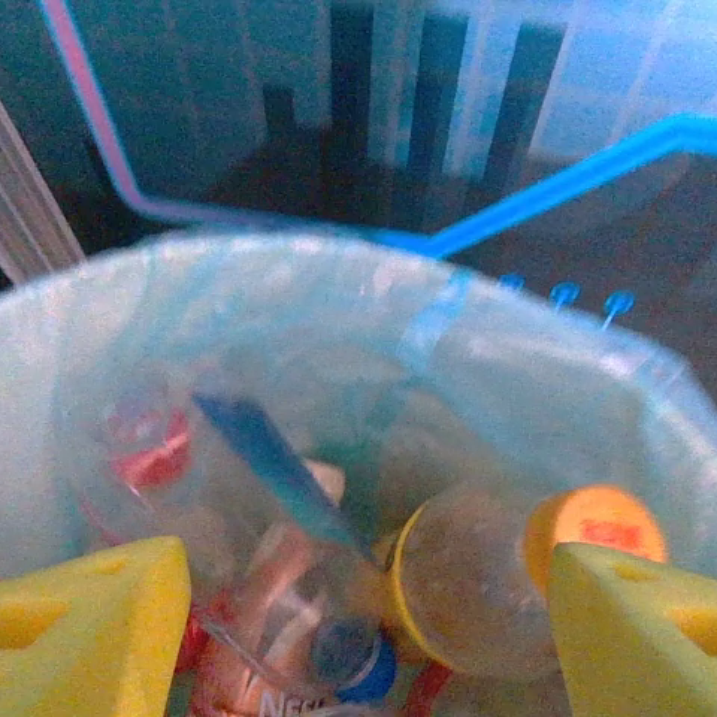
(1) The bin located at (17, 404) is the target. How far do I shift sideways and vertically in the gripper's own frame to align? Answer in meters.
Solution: 0.109 m left and 0.022 m down
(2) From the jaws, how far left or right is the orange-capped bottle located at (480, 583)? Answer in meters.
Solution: 0.036 m right
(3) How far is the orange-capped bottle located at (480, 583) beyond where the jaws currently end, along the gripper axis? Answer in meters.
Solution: 0.064 m
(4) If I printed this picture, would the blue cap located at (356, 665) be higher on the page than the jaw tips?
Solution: no
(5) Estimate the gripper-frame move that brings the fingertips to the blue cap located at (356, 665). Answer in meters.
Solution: 0.004 m left, 0.132 m down and 0.076 m forward
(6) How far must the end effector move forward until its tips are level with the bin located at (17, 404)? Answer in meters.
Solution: 0.084 m
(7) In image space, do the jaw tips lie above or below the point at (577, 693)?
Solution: above
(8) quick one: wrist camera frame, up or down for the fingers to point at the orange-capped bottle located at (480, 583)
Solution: down
